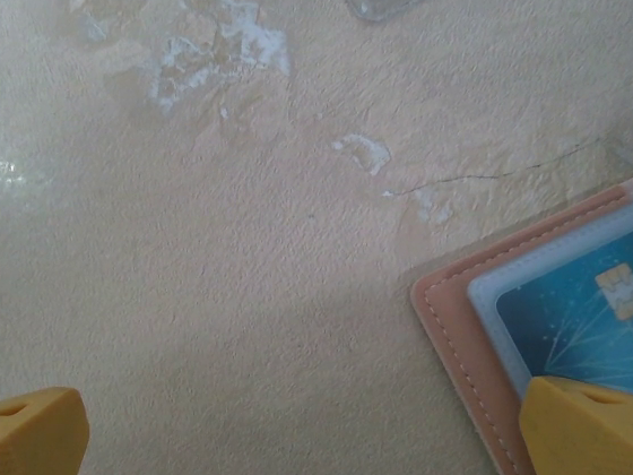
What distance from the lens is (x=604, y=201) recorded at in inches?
4.44

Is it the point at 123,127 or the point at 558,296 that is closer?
the point at 558,296

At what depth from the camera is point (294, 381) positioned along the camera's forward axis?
112 millimetres

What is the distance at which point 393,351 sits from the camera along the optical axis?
0.111m

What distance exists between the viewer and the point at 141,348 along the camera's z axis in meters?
0.116

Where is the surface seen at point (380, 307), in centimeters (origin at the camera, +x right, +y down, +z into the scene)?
(1.6, 1.8, 11.3)

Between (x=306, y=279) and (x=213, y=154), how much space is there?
0.143ft

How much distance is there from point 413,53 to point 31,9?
0.388 feet

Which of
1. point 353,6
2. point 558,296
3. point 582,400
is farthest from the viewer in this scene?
point 353,6

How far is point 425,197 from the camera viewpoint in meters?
0.116

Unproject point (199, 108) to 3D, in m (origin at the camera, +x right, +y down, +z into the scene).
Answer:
(-0.033, -0.037, 0.124)

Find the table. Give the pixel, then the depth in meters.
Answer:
[220,255], 0.118 meters

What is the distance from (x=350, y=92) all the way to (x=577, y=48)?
0.060 m

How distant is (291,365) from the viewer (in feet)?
0.369

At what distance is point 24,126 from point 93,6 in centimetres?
4.2

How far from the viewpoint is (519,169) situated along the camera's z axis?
0.115m

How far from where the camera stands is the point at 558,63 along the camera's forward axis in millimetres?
119

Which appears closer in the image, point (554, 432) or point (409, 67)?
point (554, 432)
